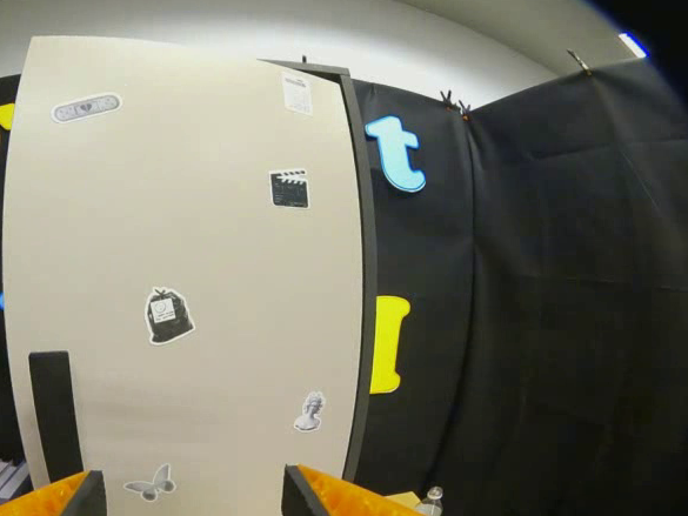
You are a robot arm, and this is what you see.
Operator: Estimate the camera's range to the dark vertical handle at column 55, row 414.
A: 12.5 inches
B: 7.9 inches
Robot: B
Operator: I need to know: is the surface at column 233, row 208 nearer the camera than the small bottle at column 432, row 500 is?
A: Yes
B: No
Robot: A
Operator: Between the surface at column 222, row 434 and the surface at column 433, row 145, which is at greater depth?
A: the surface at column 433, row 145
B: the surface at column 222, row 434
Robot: A
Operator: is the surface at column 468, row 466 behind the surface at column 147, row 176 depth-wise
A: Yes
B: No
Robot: A
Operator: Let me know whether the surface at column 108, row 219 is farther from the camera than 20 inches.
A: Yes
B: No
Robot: B
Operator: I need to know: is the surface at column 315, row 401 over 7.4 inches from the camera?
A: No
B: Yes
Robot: B
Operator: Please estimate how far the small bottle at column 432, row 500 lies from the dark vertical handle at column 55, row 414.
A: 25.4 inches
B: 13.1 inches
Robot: A
